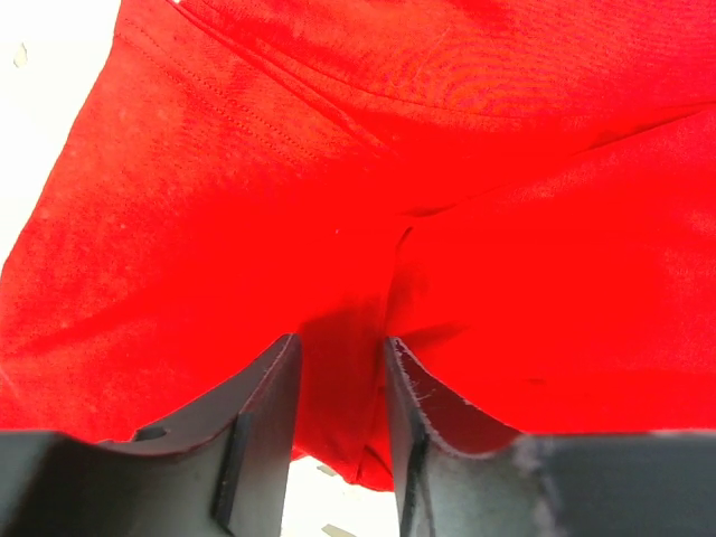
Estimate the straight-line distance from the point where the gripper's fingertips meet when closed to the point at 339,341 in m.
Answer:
0.02

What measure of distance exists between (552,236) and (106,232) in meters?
0.18

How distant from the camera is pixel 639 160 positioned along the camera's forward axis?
0.16 metres

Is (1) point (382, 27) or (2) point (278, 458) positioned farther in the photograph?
(1) point (382, 27)

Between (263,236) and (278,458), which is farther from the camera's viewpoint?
(263,236)

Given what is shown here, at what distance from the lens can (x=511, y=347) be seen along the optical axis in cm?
16.8

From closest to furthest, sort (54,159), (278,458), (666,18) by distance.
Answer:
1. (278,458)
2. (666,18)
3. (54,159)

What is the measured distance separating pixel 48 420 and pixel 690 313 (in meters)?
0.28

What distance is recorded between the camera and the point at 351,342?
16.4 cm

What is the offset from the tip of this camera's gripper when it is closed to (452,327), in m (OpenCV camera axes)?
(0.041, -0.003, 0.018)

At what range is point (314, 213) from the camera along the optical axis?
0.17 m

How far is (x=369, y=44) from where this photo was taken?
158 mm

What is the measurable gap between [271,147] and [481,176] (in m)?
0.08

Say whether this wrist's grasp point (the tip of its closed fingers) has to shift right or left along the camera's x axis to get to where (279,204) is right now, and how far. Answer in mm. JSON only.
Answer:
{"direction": "left", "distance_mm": 26}

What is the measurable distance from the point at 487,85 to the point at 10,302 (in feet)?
0.72

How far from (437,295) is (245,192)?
0.09 metres

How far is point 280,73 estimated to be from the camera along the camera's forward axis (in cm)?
16.3

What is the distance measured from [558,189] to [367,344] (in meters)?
0.09

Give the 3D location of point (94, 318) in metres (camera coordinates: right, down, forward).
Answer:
(-0.121, 0.021, 0.192)

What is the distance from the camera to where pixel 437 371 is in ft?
0.55

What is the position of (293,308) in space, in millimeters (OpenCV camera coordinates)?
(-28, 14, 170)

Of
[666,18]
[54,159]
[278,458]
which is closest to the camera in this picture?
[278,458]

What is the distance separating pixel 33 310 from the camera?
0.623 ft

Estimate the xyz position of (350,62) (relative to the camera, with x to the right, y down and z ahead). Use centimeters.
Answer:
(-0.5, -7.7, 16.0)

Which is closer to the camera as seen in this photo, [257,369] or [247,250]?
[257,369]

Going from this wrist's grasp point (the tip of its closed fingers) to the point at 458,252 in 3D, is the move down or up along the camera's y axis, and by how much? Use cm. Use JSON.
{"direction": "up", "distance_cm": 3.2}

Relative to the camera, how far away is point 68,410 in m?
0.20
